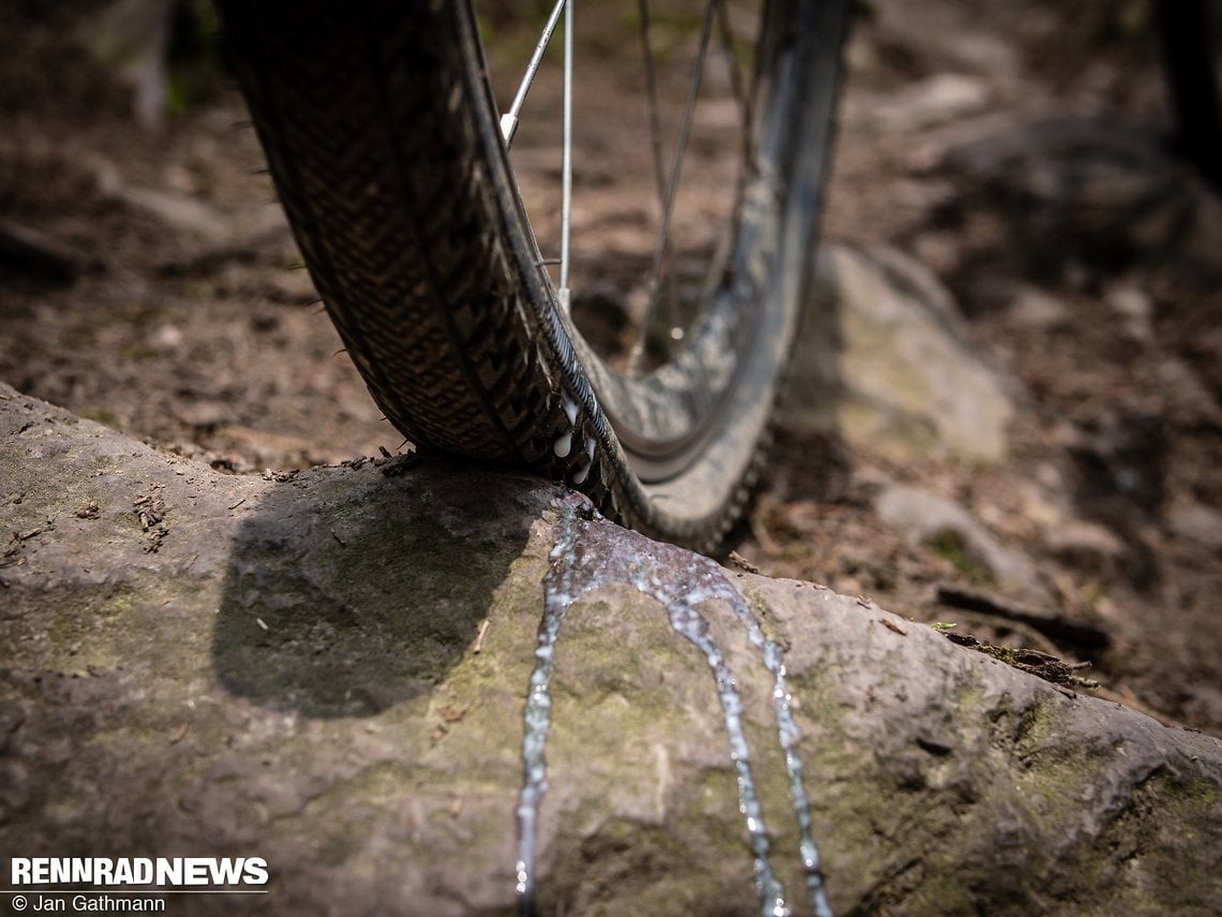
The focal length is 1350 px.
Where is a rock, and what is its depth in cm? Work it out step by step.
Location: (895, 364)
Endpoints: (817, 285), (993, 461)
Size in the image = √((993 − 817)² + (461 − 285)²) = 249 px
Physical size ≈ 13.0 cm
Distance from the camera = focal length × physical size / size in the image = 1350 × 13.0 / 249 = 70.5 cm
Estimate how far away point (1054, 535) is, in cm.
63.1
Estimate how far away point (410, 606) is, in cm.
35.5
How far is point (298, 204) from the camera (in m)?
0.313
